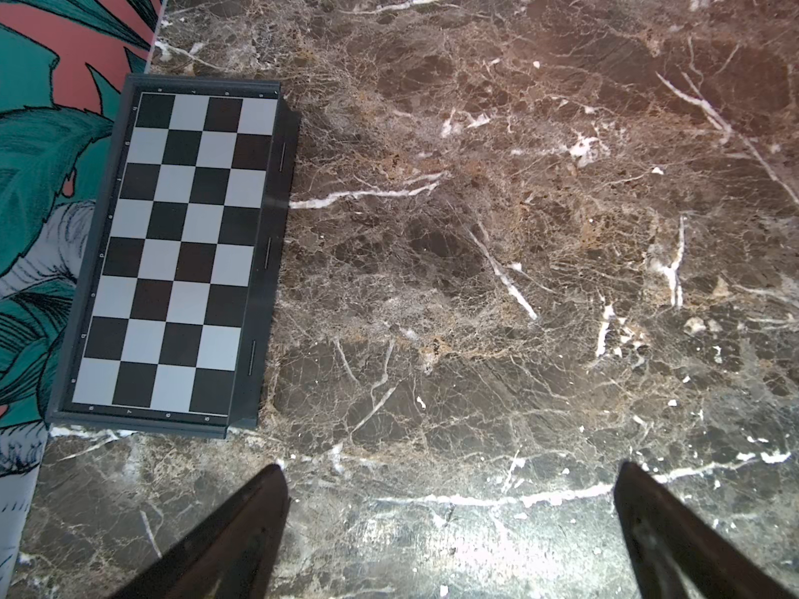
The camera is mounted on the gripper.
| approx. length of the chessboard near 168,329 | 0.245 m |
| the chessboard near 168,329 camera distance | 0.235 m |
